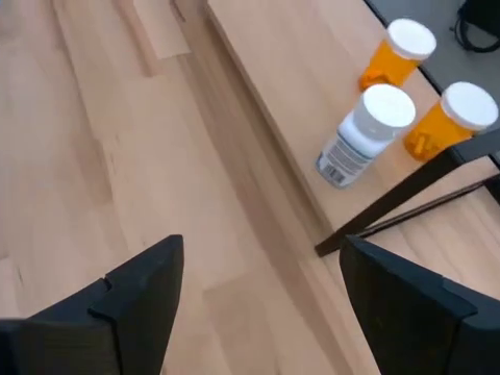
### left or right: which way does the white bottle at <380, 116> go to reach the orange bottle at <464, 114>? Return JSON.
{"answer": "right"}

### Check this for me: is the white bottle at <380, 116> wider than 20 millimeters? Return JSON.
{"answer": true}

